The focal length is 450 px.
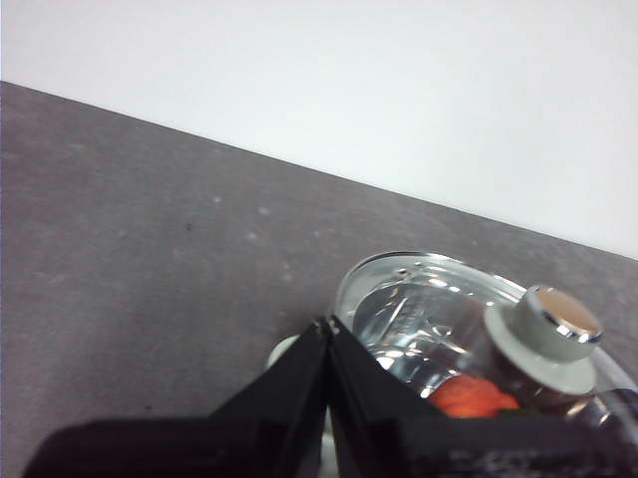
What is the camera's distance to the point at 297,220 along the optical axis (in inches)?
25.11

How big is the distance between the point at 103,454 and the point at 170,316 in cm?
38.0

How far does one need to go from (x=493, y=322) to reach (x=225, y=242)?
0.343 meters

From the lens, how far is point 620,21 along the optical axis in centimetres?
73.5

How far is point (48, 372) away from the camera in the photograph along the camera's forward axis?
0.326 meters

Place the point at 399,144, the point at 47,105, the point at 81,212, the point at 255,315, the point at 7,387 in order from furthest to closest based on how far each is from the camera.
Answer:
the point at 399,144 > the point at 47,105 > the point at 81,212 > the point at 255,315 > the point at 7,387

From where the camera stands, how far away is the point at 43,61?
65.1cm

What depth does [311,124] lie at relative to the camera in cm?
76.6

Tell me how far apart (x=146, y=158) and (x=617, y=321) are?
0.766 meters

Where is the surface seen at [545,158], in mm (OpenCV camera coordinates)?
(420, -155, 872)

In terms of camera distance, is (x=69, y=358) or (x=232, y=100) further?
(x=232, y=100)

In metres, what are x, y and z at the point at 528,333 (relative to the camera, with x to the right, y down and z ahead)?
(0.115, 0.053, 0.258)

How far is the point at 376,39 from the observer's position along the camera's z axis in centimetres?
70.3

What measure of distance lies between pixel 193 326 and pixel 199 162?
336mm

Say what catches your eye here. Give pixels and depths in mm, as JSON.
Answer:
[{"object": "lid", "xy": [419, 310], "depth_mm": 365}, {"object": "orange pumpkin", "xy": [471, 397], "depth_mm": 294}]

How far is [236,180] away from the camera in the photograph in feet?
2.195

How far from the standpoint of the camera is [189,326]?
0.409 meters

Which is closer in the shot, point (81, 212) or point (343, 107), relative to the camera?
point (81, 212)
